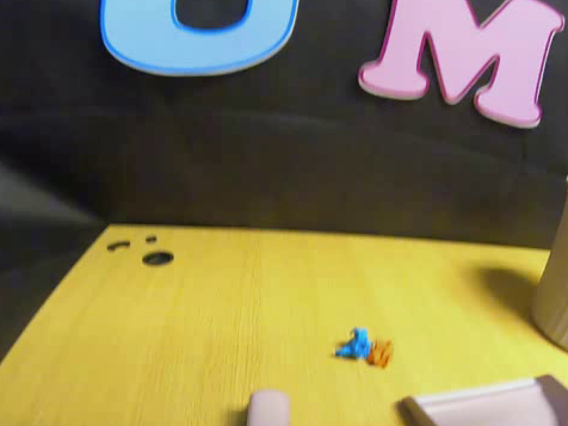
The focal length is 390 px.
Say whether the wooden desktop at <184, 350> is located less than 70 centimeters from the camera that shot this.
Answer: Yes.
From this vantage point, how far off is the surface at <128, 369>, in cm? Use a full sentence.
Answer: The camera sees the surface at <128, 369> at a depth of 33.8 centimeters.
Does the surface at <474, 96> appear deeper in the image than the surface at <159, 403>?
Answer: Yes.
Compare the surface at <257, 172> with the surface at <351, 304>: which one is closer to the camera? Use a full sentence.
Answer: Looking at the surface at <257, 172> and the surface at <351, 304>, the camera sits closer to the surface at <351, 304>.
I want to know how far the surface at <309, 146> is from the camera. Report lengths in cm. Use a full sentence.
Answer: In this image, the depth of the surface at <309, 146> is roughly 58.9 centimeters.
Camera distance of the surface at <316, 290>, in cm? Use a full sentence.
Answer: In camera coordinates, the surface at <316, 290> has a depth of 52.2 centimeters.
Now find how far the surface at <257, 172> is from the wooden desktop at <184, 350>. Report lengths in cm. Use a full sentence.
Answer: In the real scene, the wooden desktop at <184, 350> and the surface at <257, 172> are separated by 33.9 centimeters, point to point.
